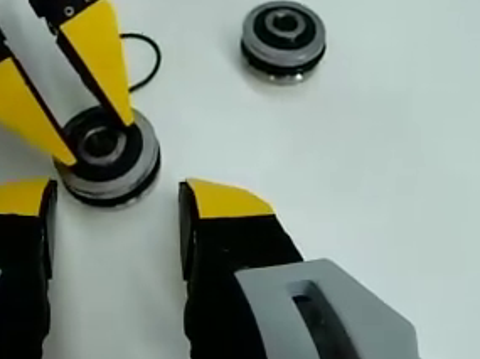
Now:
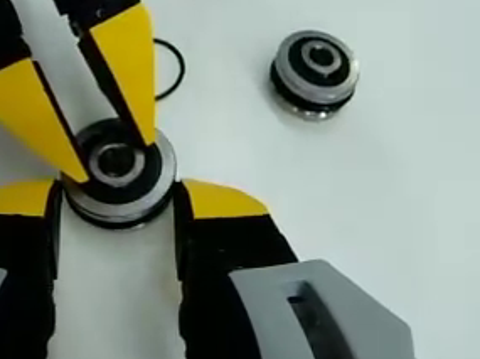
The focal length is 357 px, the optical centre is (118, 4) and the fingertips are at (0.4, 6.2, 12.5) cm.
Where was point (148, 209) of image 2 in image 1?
[135, 183]
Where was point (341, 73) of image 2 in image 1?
[307, 35]
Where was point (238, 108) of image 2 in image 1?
[212, 83]
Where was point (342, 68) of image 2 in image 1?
[308, 30]
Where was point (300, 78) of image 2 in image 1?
[267, 46]
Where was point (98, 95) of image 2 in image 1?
[81, 87]
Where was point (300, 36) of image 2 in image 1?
[264, 7]
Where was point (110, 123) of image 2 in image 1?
[93, 111]
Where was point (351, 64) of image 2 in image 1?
[316, 26]
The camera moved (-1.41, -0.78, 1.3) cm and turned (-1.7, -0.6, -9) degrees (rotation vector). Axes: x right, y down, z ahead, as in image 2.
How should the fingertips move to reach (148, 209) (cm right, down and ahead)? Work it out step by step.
In image 1: (135, 183)
Lens distortion: too large to triangulate
Depth ≈ 10.6 cm
Right of the camera ≈ 1.0 cm
Down from the camera ≈ 6.9 cm
Offset = (right, down, depth) - fingertips = (1.0, 6.9, 10.6) - (0.4, 6.2, 12.5) = (0.6, 0.7, -1.9) cm
Would closing now pinch that exact spot? yes
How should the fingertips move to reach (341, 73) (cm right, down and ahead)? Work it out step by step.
In image 1: (307, 35)
Lens distortion: too large to triangulate
Depth ≈ 13.4 cm
Right of the camera ≈ 9.8 cm
Down from the camera ≈ 3.0 cm
Offset = (right, down, depth) - fingertips = (9.8, 3.0, 13.4) - (0.4, 6.2, 12.5) = (9.4, -3.2, 0.9) cm
Would closing now pinch that exact spot? no
